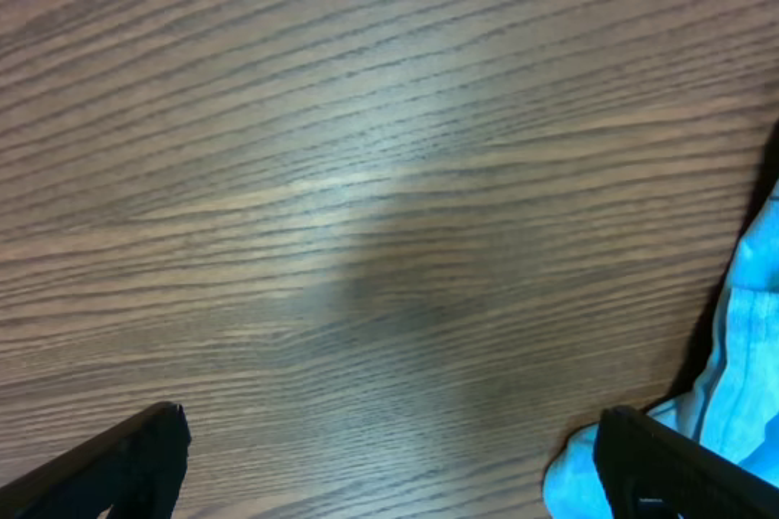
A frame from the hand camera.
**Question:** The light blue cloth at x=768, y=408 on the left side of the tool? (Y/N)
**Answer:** N

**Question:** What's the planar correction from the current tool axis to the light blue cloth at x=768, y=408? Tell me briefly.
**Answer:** Move the gripper 16.8 centimeters right and 7.7 centimeters down.

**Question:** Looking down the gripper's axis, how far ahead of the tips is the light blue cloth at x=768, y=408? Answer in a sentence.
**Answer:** Moving straight along its axis, the tool tip reaches the level of the light blue cloth at x=768, y=408 after 9.0 centimeters.

